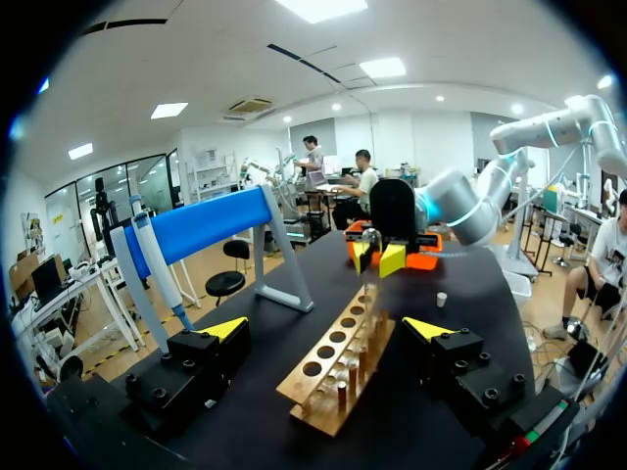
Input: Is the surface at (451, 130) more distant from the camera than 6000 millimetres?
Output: No
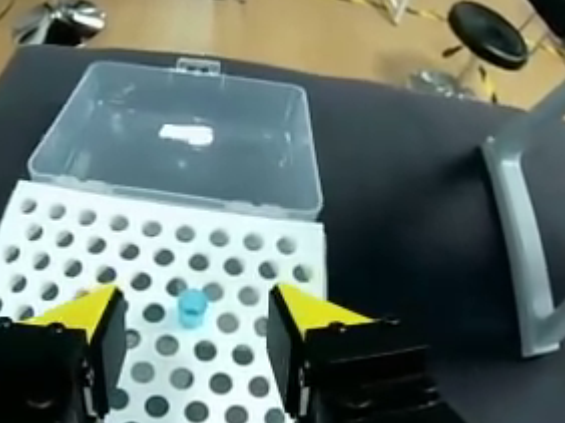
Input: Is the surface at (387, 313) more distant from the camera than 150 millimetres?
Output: Yes
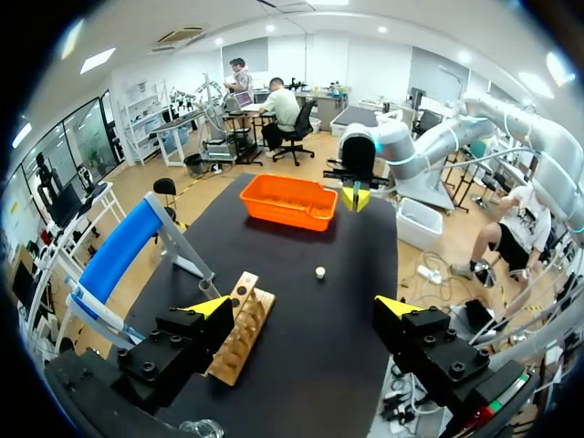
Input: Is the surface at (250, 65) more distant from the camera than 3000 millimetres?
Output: Yes
